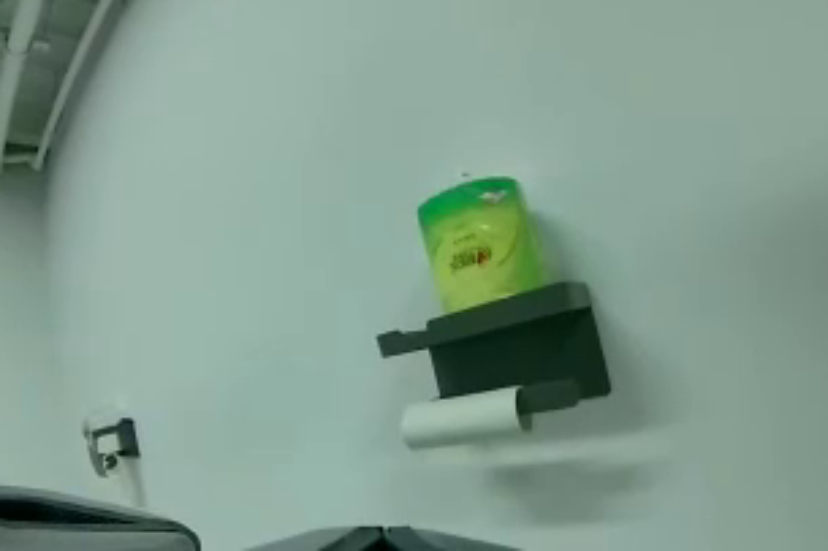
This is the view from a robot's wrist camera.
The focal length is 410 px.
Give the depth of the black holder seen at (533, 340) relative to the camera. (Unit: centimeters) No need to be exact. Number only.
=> 36
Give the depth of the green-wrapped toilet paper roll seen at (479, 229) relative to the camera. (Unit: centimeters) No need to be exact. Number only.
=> 30
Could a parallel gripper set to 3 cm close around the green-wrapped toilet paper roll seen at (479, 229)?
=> no
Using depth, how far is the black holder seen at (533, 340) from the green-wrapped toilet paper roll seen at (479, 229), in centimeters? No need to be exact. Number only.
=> 13
